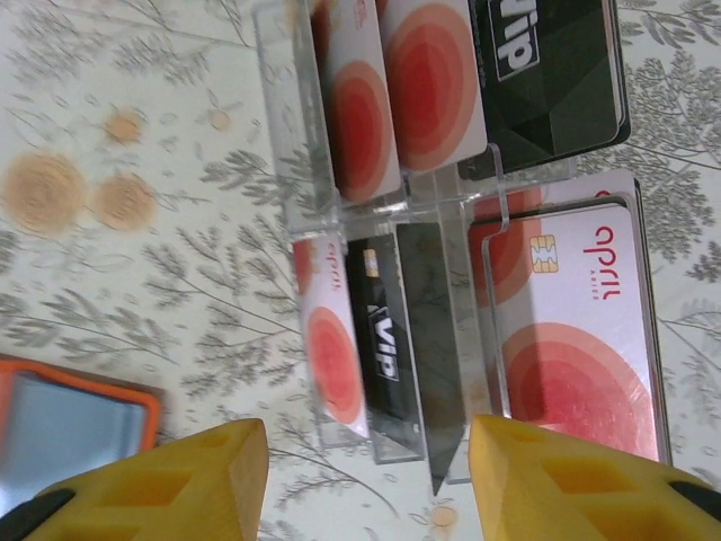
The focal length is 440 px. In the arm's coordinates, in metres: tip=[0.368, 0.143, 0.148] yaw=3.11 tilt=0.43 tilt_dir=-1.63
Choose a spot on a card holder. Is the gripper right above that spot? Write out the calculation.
Card holder: pixel (425, 201)
Going straight down, the gripper lands at: (364, 354)
Offset right in the picture ≈ 0.022 m
Offset up in the picture ≈ 0.059 m
Picture right, in the arm's axes = (cos(yaw), sin(yaw)) = (cos(3.11), sin(3.11)) = (-1.000, 0.032)
Picture up, in the arm's axes = (-sin(yaw), cos(yaw)) = (-0.032, -1.000)
Move = offset right × picture right + offset up × picture up = 0.022 × (-1.000, 0.032) + 0.059 × (-0.032, -1.000) = (-0.024, -0.058) m
Goal = tip + move = (0.368, 0.143) + (-0.024, -0.058) = (0.344, 0.085) m
Distance to move = √((-0.024)² + (-0.058)²) = 0.063 m
Lined up (within 0.02 m)? 0.063 ≥ 0.02, so no
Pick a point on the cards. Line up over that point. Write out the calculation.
Cards: pixel (575, 327)
Going straight down, the gripper lands at: (364, 354)
Offset right in the picture ≈ 0.060 m
Offset up in the picture ≈ 0.017 m
Picture right, in the arm's axes = (cos(yaw), sin(yaw)) = (cos(3.11), sin(3.11)) = (-1.000, 0.032)
Picture up, in the arm's axes = (-sin(yaw), cos(yaw)) = (-0.032, -1.000)
Move = offset right × picture right + offset up × picture up = 0.060 × (-1.000, 0.032) + 0.017 × (-0.032, -1.000) = (-0.061, -0.015) m
Goal = tip + move = (0.368, 0.143) + (-0.061, -0.015) = (0.307, 0.128) m
Distance to move = √((-0.061)² + (-0.015)²) = 0.063 m
Already lined up (within 0.02 m)? 0.063 ≥ 0.02, so no
